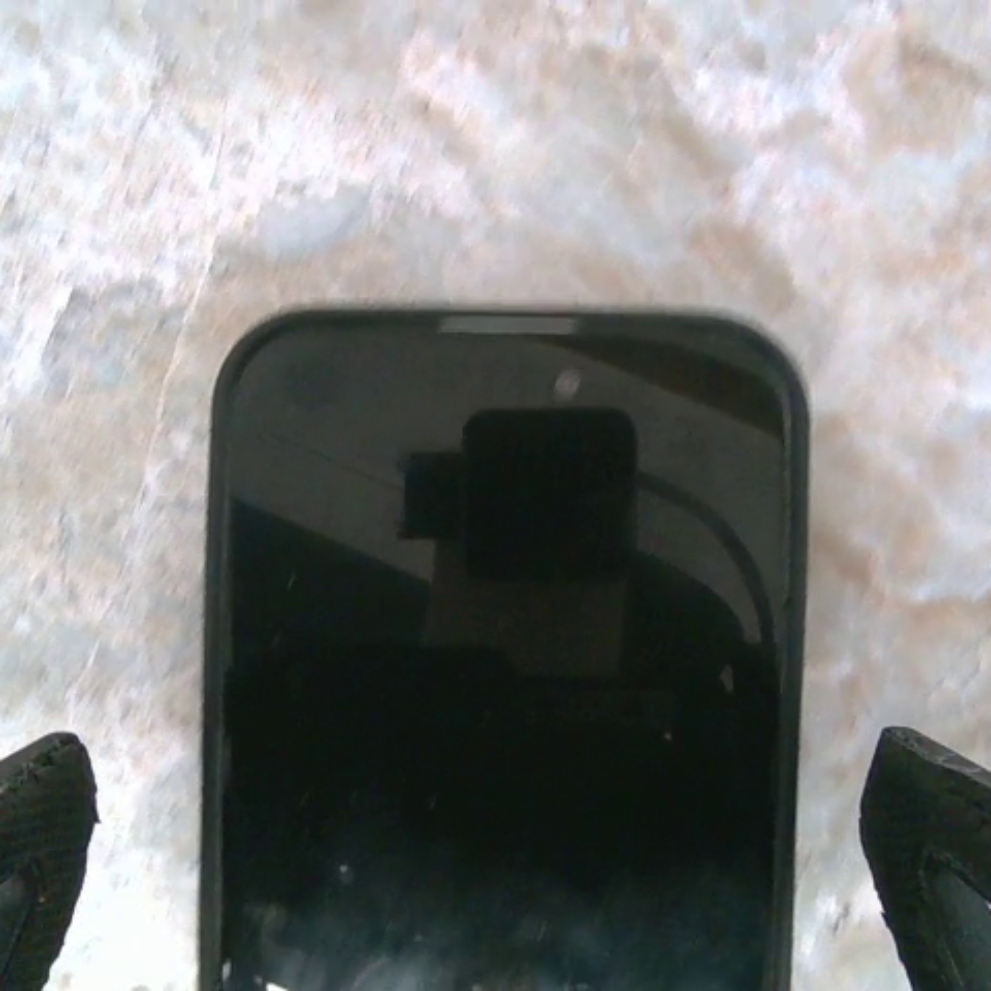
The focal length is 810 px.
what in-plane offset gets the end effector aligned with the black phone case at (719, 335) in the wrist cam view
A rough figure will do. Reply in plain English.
The lateral and vertical move bringing the gripper in line with the black phone case at (719, 335) is 1 inch right and 2 inches up.
